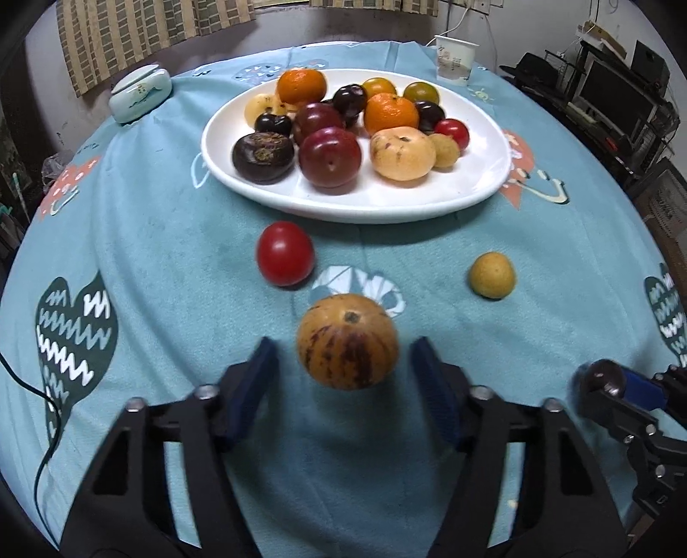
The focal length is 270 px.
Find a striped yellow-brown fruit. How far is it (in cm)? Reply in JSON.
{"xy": [347, 341], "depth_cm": 9.0}
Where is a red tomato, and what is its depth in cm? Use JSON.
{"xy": [284, 253], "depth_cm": 12.4}
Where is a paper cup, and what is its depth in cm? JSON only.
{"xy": [456, 70], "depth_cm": 29.4}
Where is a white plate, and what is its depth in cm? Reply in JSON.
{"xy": [373, 198], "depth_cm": 16.5}
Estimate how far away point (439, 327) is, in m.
0.128
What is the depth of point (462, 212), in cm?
16.5
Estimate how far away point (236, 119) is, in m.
0.202
